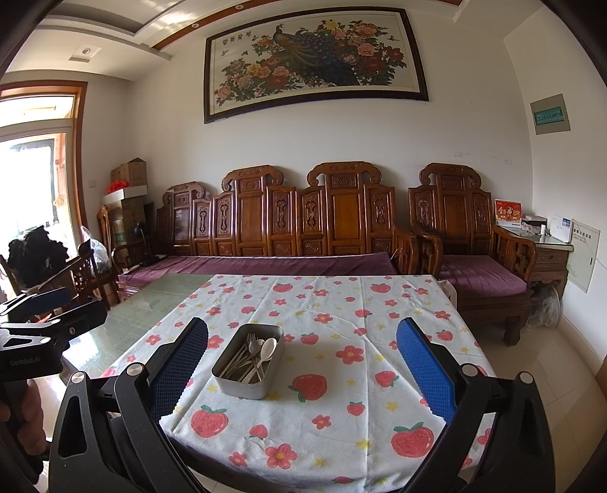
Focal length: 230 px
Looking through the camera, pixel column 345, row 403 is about 392mm away.
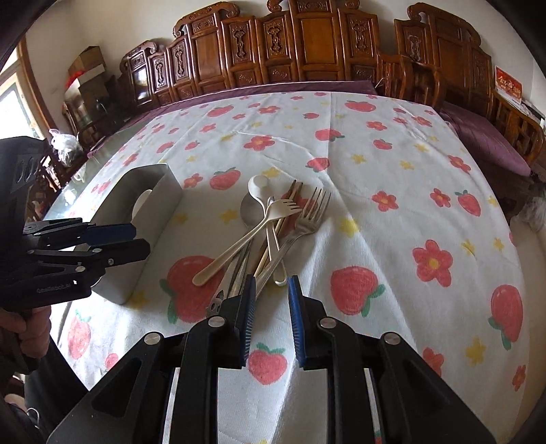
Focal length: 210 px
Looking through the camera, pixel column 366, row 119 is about 370mm away.
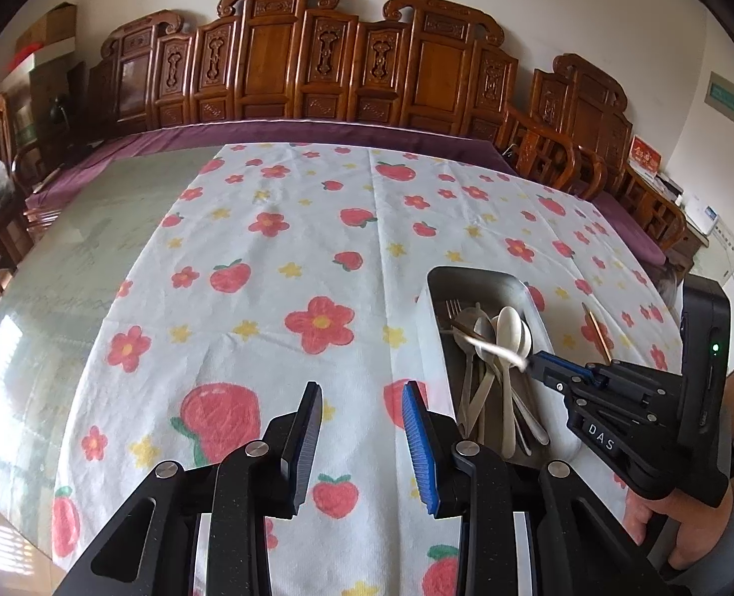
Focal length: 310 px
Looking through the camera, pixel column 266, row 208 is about 429mm away.
